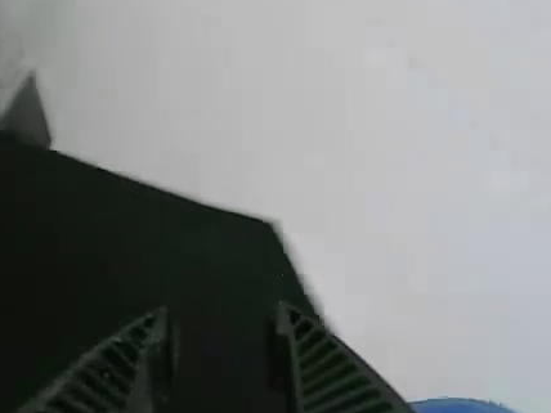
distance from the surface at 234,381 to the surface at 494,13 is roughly 37 centimetres
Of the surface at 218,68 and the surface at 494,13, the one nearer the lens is the surface at 494,13.
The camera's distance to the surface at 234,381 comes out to 38 centimetres.
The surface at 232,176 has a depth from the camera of 67 centimetres.
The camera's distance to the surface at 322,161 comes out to 59 centimetres.
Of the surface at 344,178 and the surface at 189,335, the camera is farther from the surface at 344,178.
